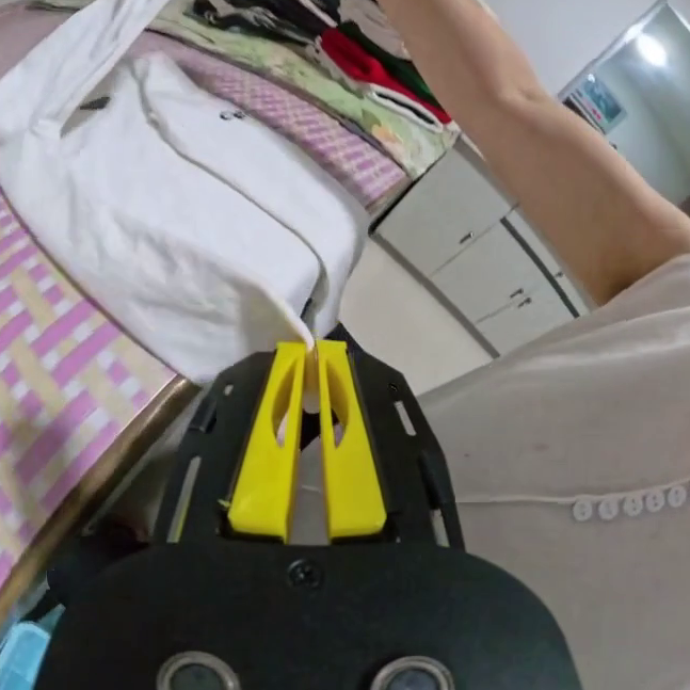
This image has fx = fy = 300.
Which sits closer to the camera, the spot at pixel (x=154, y=424) or the spot at pixel (x=436, y=193), in this frame? The spot at pixel (x=154, y=424)
Tell me the distance from the camera to the spot at pixel (x=381, y=492). (Unit: centimetres) 6.8 centimeters
camera to the spot at pixel (x=549, y=282) distance pls
(Unit: centimetres) 122.1 centimeters
Find the depth of the spot at pixel (x=367, y=305). (Unit: centimetres) 135.7 centimeters
Compute the depth of the spot at pixel (x=255, y=250) in camera coordinates. (Unit: centimetres) 23.6 centimeters
I'd like the distance from the camera to the spot at pixel (x=241, y=478). (Unit: centimetres) 6.7 centimeters
